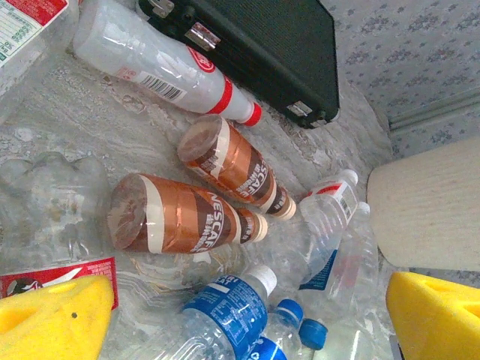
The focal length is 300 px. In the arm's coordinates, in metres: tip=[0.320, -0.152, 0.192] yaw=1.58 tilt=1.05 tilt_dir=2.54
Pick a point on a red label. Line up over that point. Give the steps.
Red label: pixel (20, 283)
Going straight down, the gripper lands at: (77, 287)
Gap right in the image ≈ -0.042 m
Gap up in the image ≈ 0.002 m
Image right, in the arm's axes = (cos(yaw), sin(yaw)) = (cos(1.58), sin(1.58)) = (-0.009, 1.000)
Image up, in the arm's axes = (-sin(yaw), cos(yaw)) = (-1.000, -0.009)
Move = gap right × image right + gap up × image up = -0.042 × (-0.009, 1.000) + 0.002 × (-1.000, -0.009) = (-0.002, -0.042) m
Goal = tip + move = (0.320, -0.152) + (-0.002, -0.042) = (0.318, -0.194) m
Distance to move = √((-0.002)² + (-0.042)²) = 0.042 m
Lined up to begin with (within 0.02 m)? 0.042 ≥ 0.02, so no
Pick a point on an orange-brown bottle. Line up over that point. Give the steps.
Orange-brown bottle: pixel (159, 215)
Going straight down, the gripper lands at: (77, 287)
Gap right in the image ≈ 0.025 m
Gap up in the image ≈ 0.047 m
Image right, in the arm's axes = (cos(yaw), sin(yaw)) = (cos(1.58), sin(1.58)) = (-0.009, 1.000)
Image up, in the arm's axes = (-sin(yaw), cos(yaw)) = (-1.000, -0.009)
Move = gap right × image right + gap up × image up = 0.025 × (-0.009, 1.000) + 0.047 × (-1.000, -0.009) = (-0.047, 0.025) m
Goal = tip + move = (0.320, -0.152) + (-0.047, 0.025) = (0.273, -0.127) m
Distance to move = √((-0.047)² + 0.025²) = 0.053 m
Lined up to begin with (within 0.02 m)? 0.053 ≥ 0.02, so no
